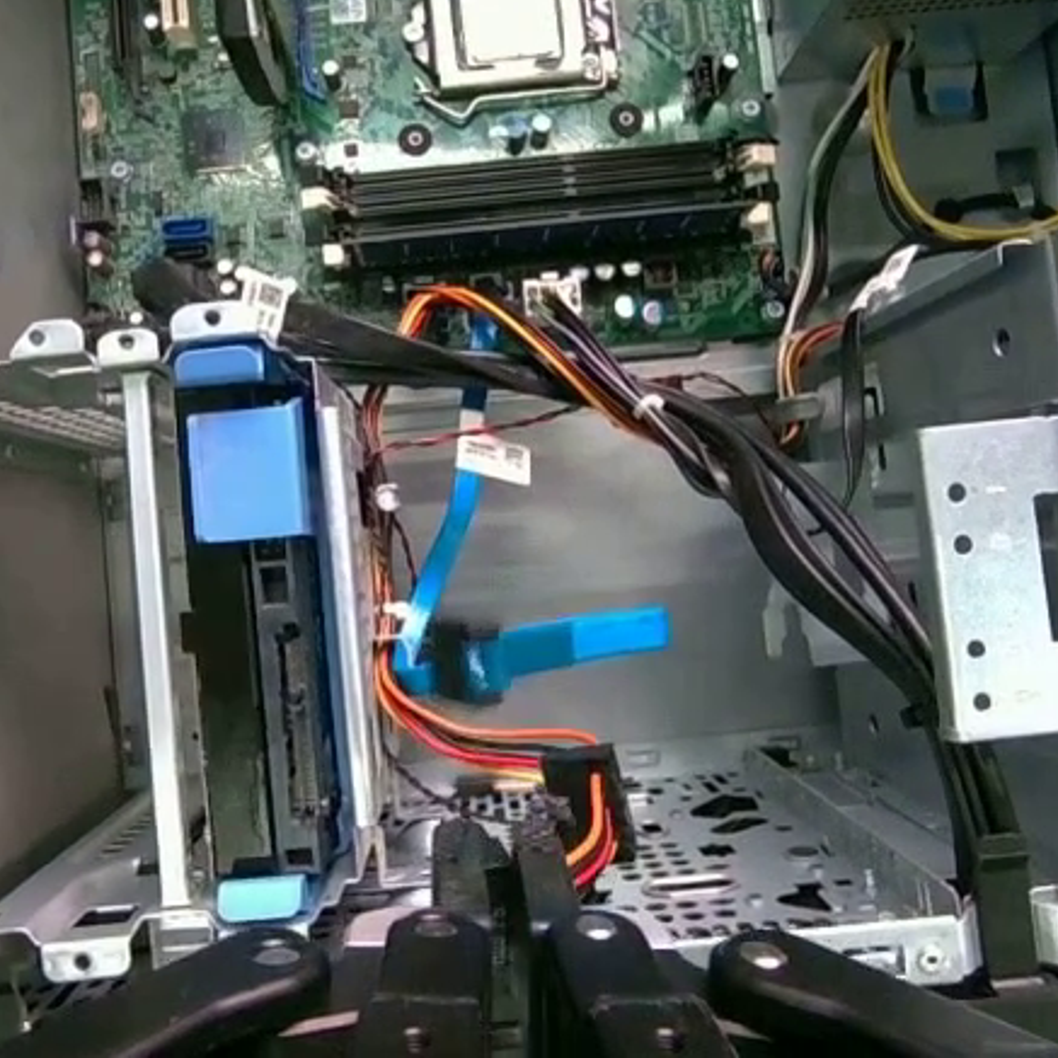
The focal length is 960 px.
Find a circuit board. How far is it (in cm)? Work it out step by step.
Position in the image: (175, 139)
Edges: (78, 121), (768, 121)
Size in pixels = 768 - 78 = 690 px
True size: about 24.2 cm
Depth = focal length * true size / size in pixels = 960 * 24.2 / 690 = 33.7 cm
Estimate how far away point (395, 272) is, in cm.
33.5
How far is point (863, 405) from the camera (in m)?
0.262
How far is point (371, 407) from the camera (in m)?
0.280
